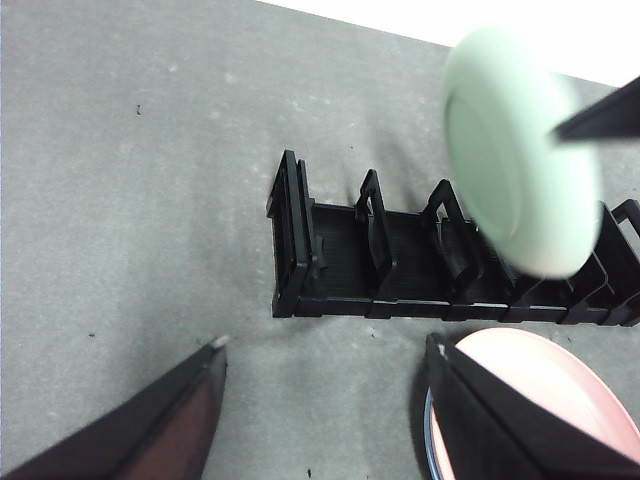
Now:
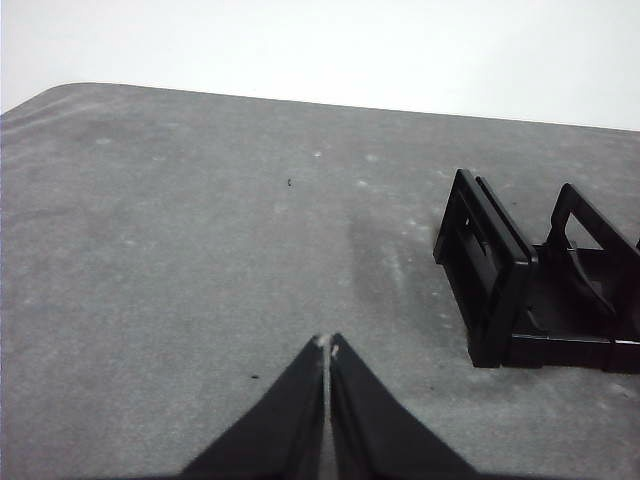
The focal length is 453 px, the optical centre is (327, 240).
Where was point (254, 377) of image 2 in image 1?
[91, 335]
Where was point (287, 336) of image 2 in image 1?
[123, 295]
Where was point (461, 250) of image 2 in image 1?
[280, 219]
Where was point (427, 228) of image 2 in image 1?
[267, 176]
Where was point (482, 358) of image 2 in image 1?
[279, 311]
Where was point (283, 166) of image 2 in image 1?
[134, 85]
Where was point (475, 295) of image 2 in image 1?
[281, 263]
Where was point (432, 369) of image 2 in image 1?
[240, 321]
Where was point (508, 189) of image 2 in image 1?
[351, 129]
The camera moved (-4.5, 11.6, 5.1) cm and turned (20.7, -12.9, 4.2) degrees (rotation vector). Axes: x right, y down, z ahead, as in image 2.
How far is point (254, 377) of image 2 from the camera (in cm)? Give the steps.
In image 1: (91, 335)
Lens distortion: small
Without the rotation = (91, 335) rotated by (-20.7, 12.9, -4.2) degrees = (198, 526)
Disparity in y = 526 − 377 = 149 px
Pixels from centre = 526 − 240 = 286 px
Depth = (focal length × move down − pixels from centre × move ahead) ÷ disparity = (453 × 11.6 − 286 × 5.1) ÷ 149 = (5254.8 − 1458.6) ÷ 149 = 3796.2 ÷ 149 = 25.5 cm
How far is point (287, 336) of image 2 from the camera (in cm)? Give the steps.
In image 1: (123, 295)
Lens distortion: small
Without the rotation = (123, 295) rotated by (-20.7, 12.9, -4.2) degrees = (231, 479)
Disparity in y = 479 − 336 = 143 px
Pixels from centre = 479 − 240 = 239 px
Depth = (focal length × move down − pixels from centre × move ahead) ÷ disparity = (453 × 11.6 − 239 × 5.1) ÷ 143 = (5254.8 − 1218.9) ÷ 143 = 4035.9 ÷ 143 = 28.2 cm
